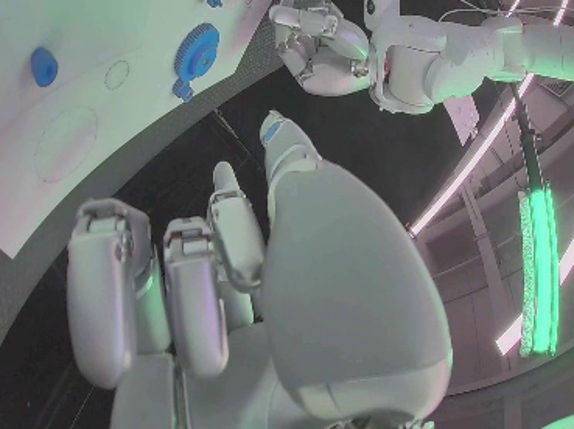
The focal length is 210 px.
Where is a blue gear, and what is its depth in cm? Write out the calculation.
Pixel: (196, 55)
Endpoints: (184, 79), (211, 25)
Span in pixels = √((211 - 184)² + (79 - 25)²) = 60 px
Actual span ≈ 5.7 cm
Depth = focal length × actual span / span in pixels = 210 × 5.7 / 60 = 19.9 cm
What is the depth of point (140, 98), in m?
0.177
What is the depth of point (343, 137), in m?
0.984
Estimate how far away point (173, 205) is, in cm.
70.8
